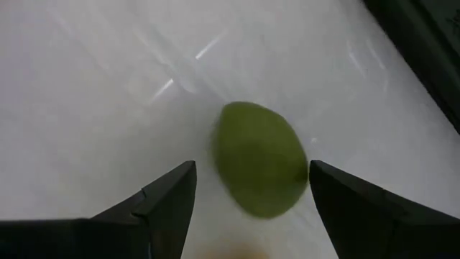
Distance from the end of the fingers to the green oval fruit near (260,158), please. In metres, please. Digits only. 0.007
